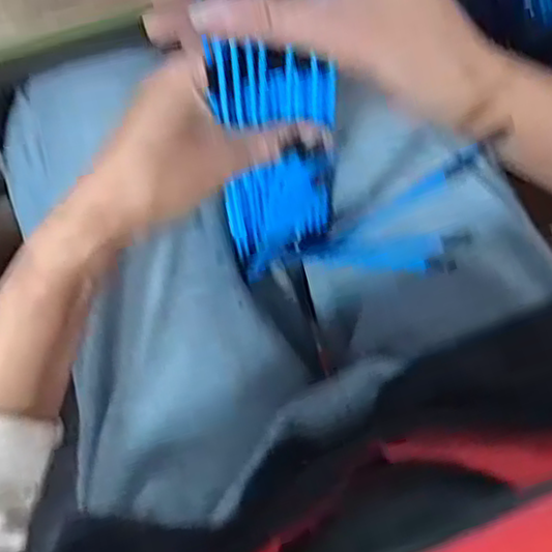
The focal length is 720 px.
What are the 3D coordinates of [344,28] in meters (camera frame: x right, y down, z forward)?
(0.027, -0.099, 0.284)

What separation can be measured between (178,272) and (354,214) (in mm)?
112

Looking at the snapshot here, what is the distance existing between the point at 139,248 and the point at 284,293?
0.387ft

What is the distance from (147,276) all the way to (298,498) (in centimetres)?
15.4

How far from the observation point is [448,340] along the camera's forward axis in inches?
17.52

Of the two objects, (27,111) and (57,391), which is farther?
(27,111)

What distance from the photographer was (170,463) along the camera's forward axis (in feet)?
1.397

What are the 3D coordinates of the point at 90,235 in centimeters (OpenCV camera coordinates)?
(-7.9, -1.8, 31.4)

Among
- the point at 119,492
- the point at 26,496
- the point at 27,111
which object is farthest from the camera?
the point at 27,111

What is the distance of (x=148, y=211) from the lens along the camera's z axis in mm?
323

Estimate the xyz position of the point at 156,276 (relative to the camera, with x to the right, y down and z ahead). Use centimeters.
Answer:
(-6.8, 0.0, 42.0)

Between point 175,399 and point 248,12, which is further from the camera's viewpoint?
point 175,399

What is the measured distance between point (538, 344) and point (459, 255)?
87 millimetres

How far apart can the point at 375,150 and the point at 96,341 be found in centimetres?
19.9

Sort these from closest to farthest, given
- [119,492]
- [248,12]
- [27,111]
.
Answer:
[248,12]
[119,492]
[27,111]

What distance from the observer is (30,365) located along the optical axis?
1.035 feet

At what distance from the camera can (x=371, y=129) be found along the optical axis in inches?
16.66

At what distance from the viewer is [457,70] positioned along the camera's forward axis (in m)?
0.291

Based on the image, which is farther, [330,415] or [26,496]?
[330,415]

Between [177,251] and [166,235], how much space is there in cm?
1.2

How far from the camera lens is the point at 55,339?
321 millimetres

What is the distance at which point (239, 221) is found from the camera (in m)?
0.452

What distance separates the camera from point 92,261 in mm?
324
